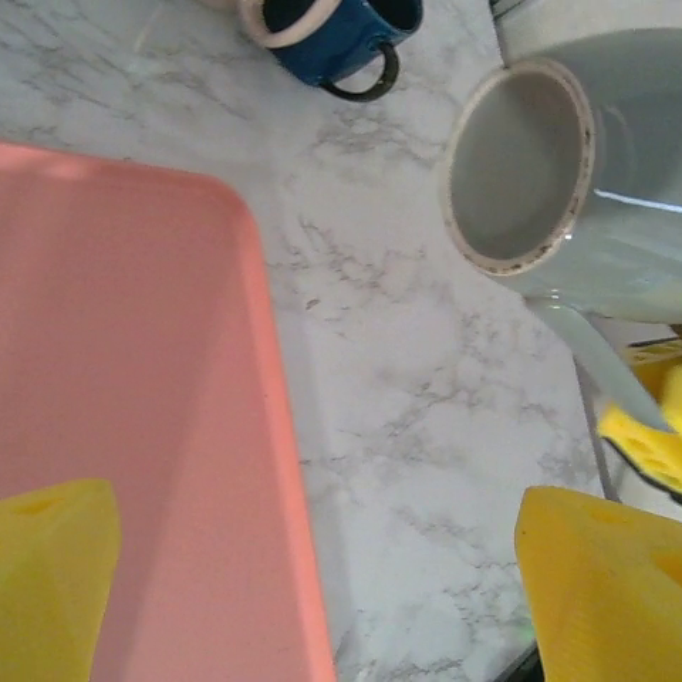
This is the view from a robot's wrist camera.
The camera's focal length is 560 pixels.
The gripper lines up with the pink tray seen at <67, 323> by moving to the left.
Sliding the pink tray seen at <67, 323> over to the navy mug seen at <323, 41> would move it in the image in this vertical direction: up.
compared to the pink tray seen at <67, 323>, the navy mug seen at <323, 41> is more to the right in this shot.
